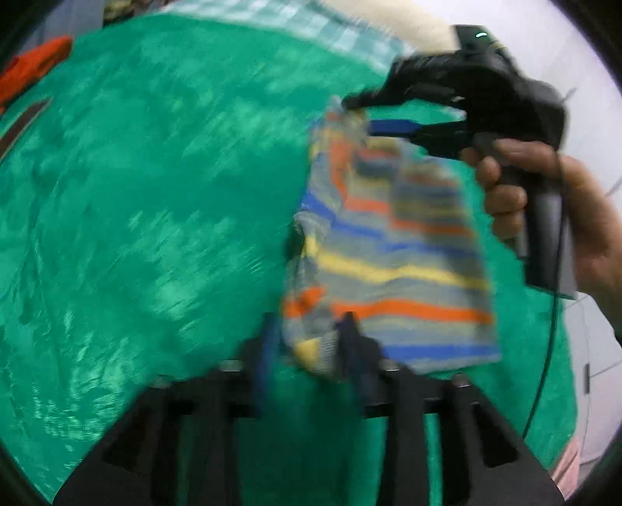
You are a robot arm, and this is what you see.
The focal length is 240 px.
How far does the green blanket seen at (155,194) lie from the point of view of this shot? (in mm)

115 mm

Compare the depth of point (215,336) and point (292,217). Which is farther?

point (292,217)

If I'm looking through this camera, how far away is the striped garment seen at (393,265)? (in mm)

146 mm

